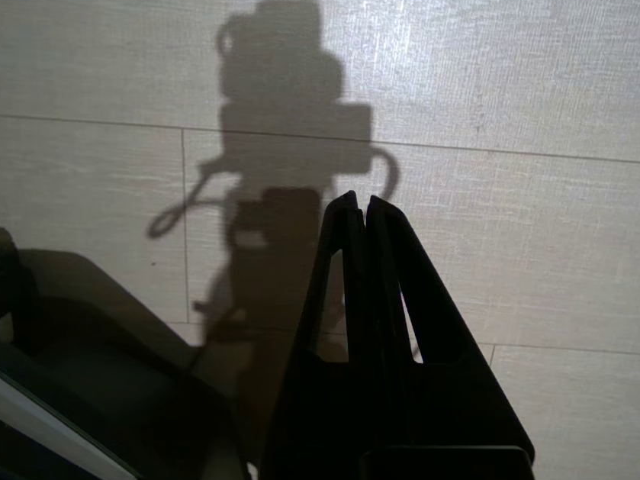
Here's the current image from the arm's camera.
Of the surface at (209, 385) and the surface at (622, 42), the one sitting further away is the surface at (209, 385).
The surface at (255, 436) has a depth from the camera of 55.5cm.
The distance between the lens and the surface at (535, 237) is 45.6cm.
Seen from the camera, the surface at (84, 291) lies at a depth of 49.4cm.
